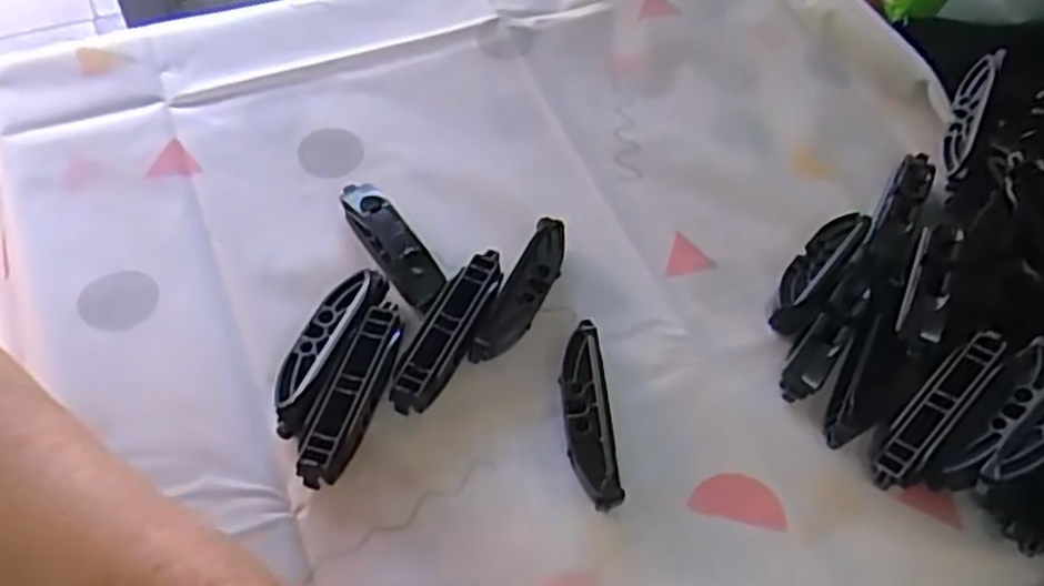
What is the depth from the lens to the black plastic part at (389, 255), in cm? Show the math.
Edges: (345, 186), (434, 300)
True span parallel to the image plane ~ 6.5 cm
Apparent span = sqrt((434 - 345)**2 + (300 - 186)**2) = 145 px
Focal length ~ 850 px
Depth = focal length * true span / apparent span = 850 * 6.5 / 145 = 38.1 cm
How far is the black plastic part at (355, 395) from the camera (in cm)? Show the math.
Edges: (392, 302), (307, 487)
True span parallel to the image plane ~ 8.2 cm
Apparent span = sqrt((392 - 307)**2 + (487 - 302)**2) = 204 px
Depth = focal length * true span / apparent span = 850 * 8.2 / 204 = 34.2 cm
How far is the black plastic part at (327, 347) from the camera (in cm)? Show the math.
Edges: (378, 272), (276, 432)
True span parallel to the image plane ~ 7.9 cm
Apparent span = sqrt((378 - 276)**2 + (432 - 272)**2) = 190 px
Depth = focal length * true span / apparent span = 850 * 7.9 / 190 = 35.3 cm
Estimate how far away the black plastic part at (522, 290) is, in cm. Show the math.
Edges: (558, 219), (478, 363)
True span parallel to the image plane ~ 7.3 cm
Apparent span = sqrt((558 - 478)**2 + (363 - 219)**2) = 165 px
Depth = focal length * true span / apparent span = 850 * 7.3 / 165 = 37.6 cm
